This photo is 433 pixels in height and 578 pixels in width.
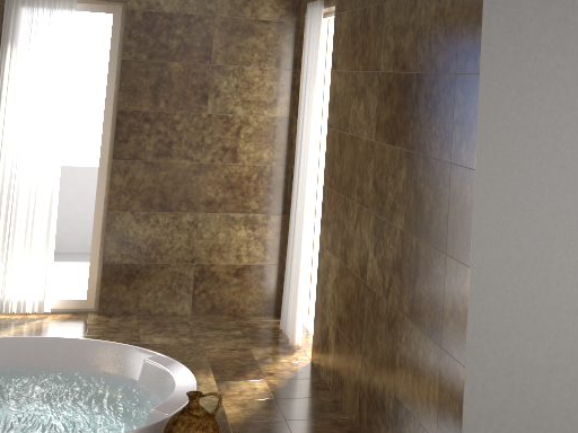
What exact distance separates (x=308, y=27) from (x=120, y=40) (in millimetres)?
1448

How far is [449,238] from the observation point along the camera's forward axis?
12.9ft

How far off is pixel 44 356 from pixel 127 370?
1.62 ft

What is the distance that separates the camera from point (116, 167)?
723 cm

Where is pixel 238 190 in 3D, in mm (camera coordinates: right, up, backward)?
(-364, 203, -7406)

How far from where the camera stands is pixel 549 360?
3830 millimetres

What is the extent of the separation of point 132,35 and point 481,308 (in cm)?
416

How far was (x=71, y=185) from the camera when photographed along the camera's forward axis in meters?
9.74

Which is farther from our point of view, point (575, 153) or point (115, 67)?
point (115, 67)

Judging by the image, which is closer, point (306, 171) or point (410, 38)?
point (410, 38)

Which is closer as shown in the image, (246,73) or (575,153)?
(575,153)

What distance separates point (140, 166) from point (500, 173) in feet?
13.2

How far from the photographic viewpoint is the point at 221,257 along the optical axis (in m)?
7.46

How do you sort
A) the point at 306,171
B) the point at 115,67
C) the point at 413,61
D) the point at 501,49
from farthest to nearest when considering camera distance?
the point at 115,67 > the point at 306,171 > the point at 413,61 > the point at 501,49

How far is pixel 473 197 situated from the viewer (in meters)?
3.69

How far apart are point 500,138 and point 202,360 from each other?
2792 mm

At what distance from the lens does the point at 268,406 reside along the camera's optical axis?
18.3ft

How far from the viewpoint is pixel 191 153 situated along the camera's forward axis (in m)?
7.30

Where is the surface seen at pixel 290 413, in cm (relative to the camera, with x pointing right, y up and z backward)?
(3, -98, -549)

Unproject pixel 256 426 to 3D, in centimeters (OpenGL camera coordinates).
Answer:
(-14, -100, -529)

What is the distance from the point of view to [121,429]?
4.98 meters

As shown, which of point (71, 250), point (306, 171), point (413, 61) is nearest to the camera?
point (413, 61)

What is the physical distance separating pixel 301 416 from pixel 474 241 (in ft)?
6.71
